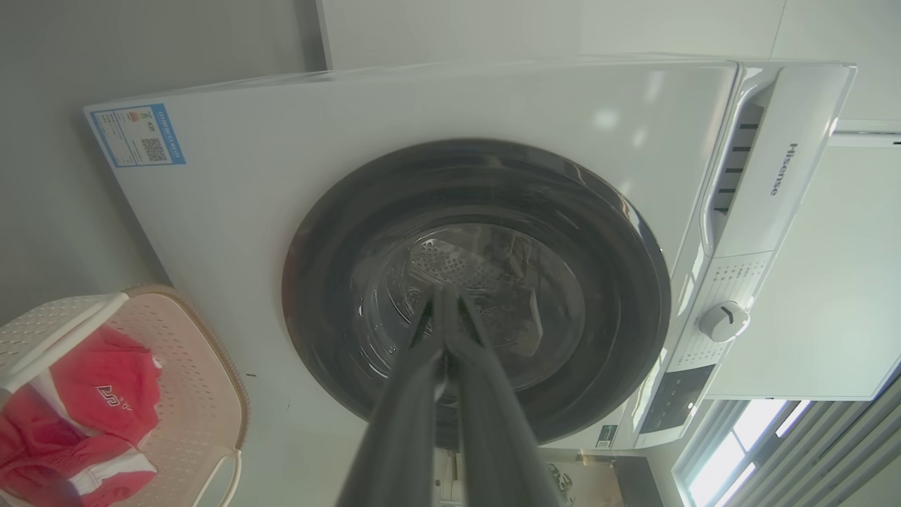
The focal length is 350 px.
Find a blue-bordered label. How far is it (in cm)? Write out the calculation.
Pixel: (136, 129)
Endpoints: (134, 106), (141, 165)
Span in the image = √((141 - 134)² + (165 - 106)²) = 59 px
Real span ≈ 6.2 cm
Depth = focal length × real span / span in the image = 350 × 6.2 / 59 = 36.8 cm
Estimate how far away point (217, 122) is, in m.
0.347
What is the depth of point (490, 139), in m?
0.331
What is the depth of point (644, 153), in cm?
33.3
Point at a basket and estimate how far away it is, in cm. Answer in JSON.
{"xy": [195, 439], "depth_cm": 48.4}
